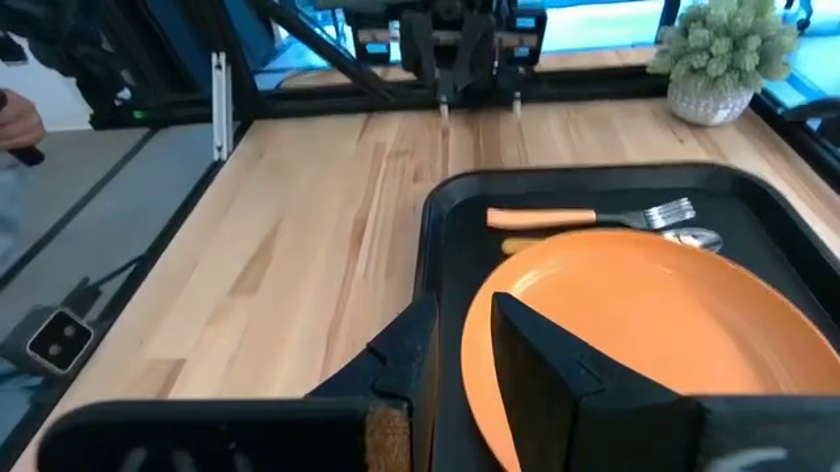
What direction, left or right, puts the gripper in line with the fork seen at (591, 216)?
right
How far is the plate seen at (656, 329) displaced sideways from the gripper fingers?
right by 177 mm
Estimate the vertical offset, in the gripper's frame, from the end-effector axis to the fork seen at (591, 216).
down by 79 mm
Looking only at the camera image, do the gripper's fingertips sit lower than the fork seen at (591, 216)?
yes
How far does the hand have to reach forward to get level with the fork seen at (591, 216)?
322 mm
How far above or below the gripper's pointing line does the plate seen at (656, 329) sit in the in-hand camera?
down by 138 mm
